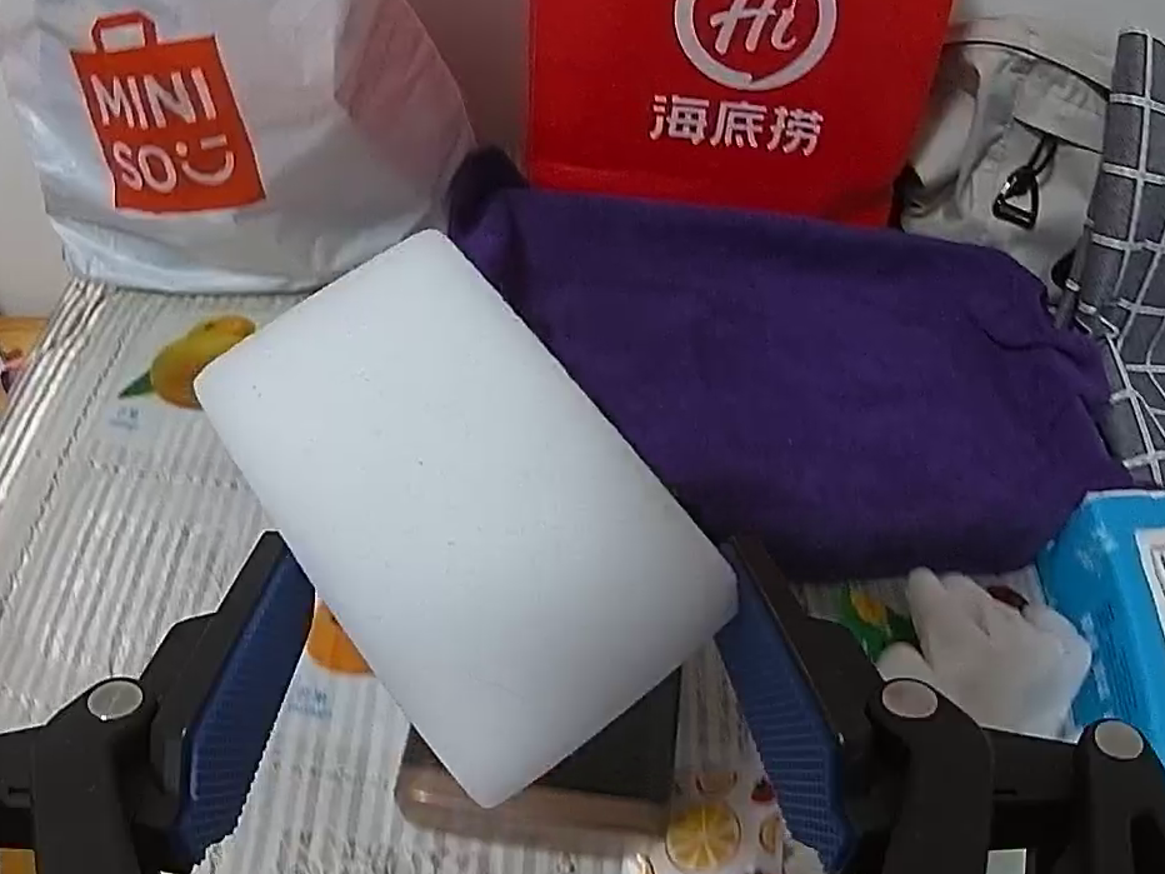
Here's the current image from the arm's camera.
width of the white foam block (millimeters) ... 47
